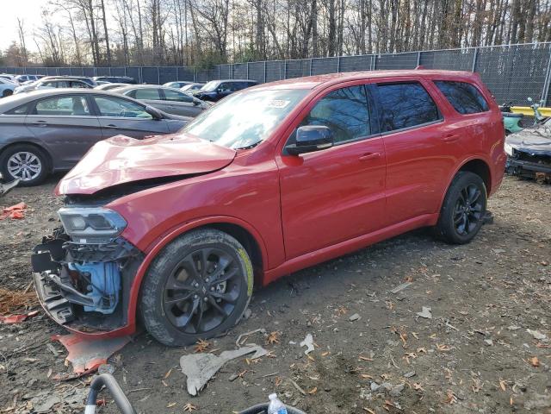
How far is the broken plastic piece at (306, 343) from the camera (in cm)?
301.2
